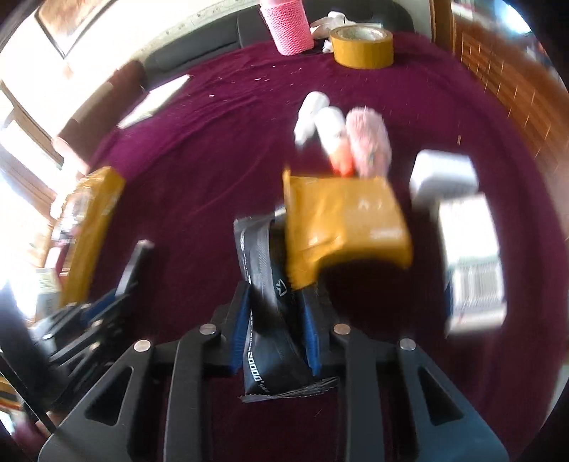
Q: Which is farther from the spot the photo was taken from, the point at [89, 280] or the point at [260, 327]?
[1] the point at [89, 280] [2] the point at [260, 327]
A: 1
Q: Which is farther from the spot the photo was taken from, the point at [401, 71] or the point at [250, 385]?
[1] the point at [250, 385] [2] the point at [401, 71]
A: 2
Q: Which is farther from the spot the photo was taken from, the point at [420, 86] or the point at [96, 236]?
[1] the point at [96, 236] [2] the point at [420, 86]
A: 1
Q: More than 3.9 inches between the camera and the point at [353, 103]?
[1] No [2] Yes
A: 2
